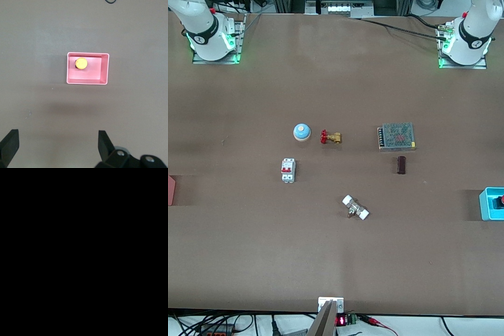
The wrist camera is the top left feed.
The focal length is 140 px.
lateral gap to the pink box at pixel (105,68)	right by 15 centimetres
the yellow button at pixel (81,63) left-right relation to gripper	right
gripper-frame up/down to the yellow button at pixel (81,63)	up by 9 centimetres
